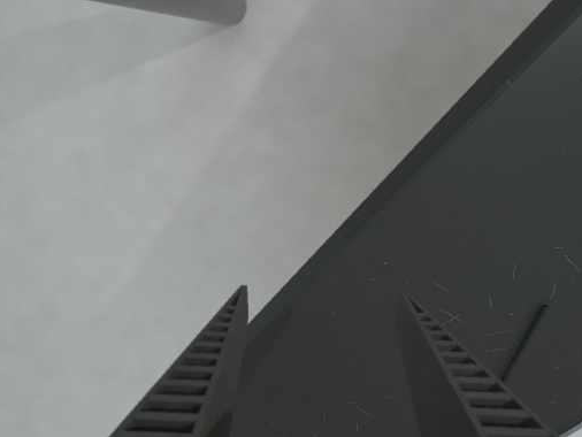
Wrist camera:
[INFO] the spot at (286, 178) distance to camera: 1060 mm
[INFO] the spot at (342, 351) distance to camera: 213 mm
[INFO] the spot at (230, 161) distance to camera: 1044 mm
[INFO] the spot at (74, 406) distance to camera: 1625 mm
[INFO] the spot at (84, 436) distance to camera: 1731 mm
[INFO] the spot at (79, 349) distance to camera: 1446 mm
